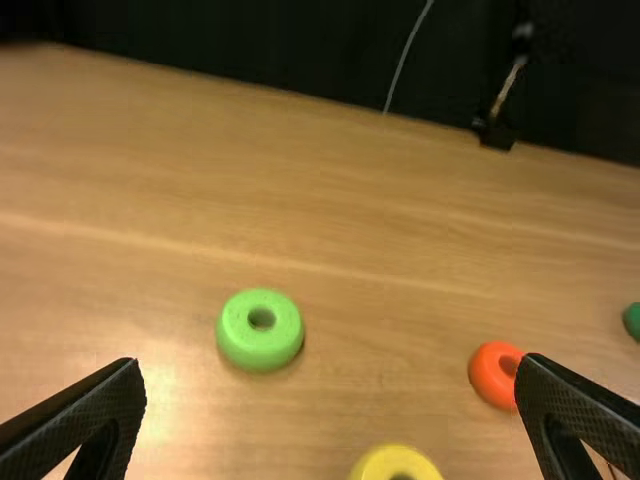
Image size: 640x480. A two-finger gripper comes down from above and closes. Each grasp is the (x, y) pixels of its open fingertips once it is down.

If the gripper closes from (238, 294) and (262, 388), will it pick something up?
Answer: Yes

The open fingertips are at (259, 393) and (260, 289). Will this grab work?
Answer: Yes

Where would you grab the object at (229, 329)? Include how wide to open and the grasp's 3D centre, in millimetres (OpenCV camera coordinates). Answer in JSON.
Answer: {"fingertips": [[200, 328], [317, 343]], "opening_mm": 72, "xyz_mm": [-39, 60, 240]}

